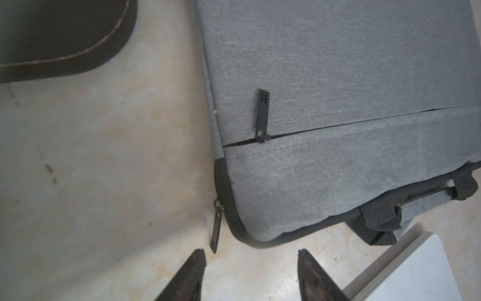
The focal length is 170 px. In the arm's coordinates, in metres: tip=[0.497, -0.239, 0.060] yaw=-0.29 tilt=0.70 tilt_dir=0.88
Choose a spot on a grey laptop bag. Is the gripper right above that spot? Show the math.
Grey laptop bag: pixel (343, 86)
Going straight down, the gripper lands at: (227, 231)
Offset right in the picture ≈ 0.089 m
Offset up in the picture ≈ 0.110 m
Picture right, in the arm's axes = (cos(yaw), sin(yaw)) = (cos(-0.29), sin(-0.29)) = (0.958, -0.286)
Picture up, in the arm's axes = (-sin(yaw), cos(yaw)) = (0.286, 0.958)
Move = offset right × picture right + offset up × picture up = 0.089 × (0.958, -0.286) + 0.110 × (0.286, 0.958) = (0.117, 0.080) m
Target = tip + move = (0.497, -0.239) + (0.117, 0.080) = (0.614, -0.159) m
Distance to move = √(0.117² + 0.080²) = 0.142 m
Lined up (within 0.02 m)? 0.142 ≥ 0.02, so no
